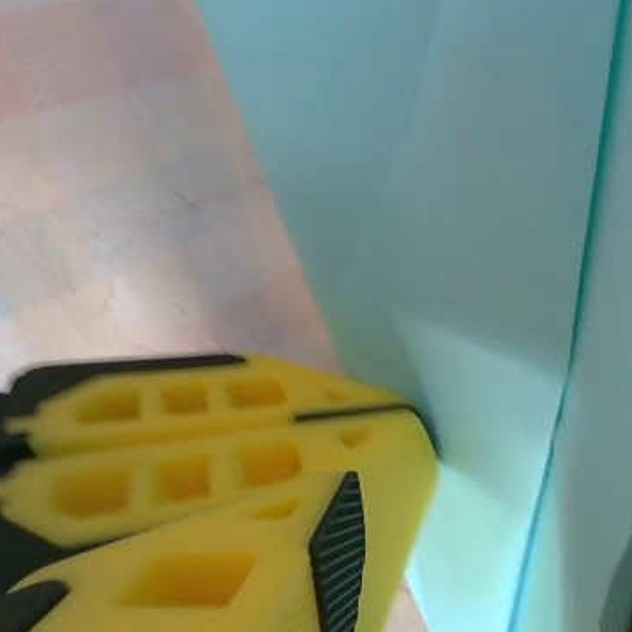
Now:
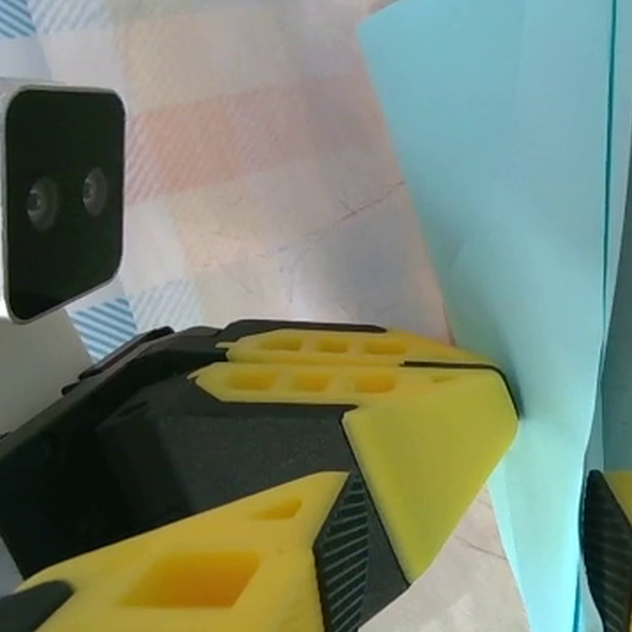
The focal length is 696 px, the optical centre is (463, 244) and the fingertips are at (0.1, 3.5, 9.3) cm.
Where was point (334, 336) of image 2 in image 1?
[180, 379]
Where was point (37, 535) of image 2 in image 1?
out of view
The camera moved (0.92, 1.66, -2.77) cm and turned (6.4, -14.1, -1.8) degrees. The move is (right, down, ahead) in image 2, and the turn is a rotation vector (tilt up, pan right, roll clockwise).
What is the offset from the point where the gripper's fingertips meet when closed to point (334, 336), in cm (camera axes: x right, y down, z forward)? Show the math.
In image 1: (180, 379)
Lens distortion: small
With the camera's turn undone = (180, 379) rotated by (-6.4, 14.1, 1.8) degrees = (355, 444)
Disparity in y = 444 - 336 = 108 px
Pixels from centre = 444 - 244 = 200 px
Depth = (focal length × move down - pixels from centre × move ahead) / disparity = (696 × 1.66 - 200 × (-2.77)) / 108 = (1155.36 - (-554)) / 108 = 1709.36 / 108 = 15.8 cm
Right of the camera = (x - centre x) × depth / focal length = (334 - 463) × 15.8 / 696 = -2.9 cm
Down from the camera = (y - centre y) × depth / focal length = (336 - 244) × 15.8 / 696 = 2.1 cm
Offset = (right, down, depth) - fingertips = (-2.9, 2.1, 15.8) - (0.1, 3.5, 9.3) = (-3.0, -1.4, 6.5) cm
Would the fingertips close on that exact spot? no
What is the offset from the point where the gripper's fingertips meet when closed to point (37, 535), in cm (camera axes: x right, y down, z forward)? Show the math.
In image 1: out of view, so can't triangulate
Depth ≈ 11.1 cm
Right of the camera = (x - centre x) × depth / focal length = (37 - 463) × 11.1 / 696 = -6.8 cm
Down from the camera = (y - centre y) × depth / focal length = (535 - 244) × 11.1 / 696 = 4.6 cm
Offset = (right, down, depth) - fingertips = (-6.8, 4.6, 11.1) - (0.1, 3.5, 9.3) = (-6.9, 1.1, 1.8) cm
Would the fingertips close on that exact spot? no
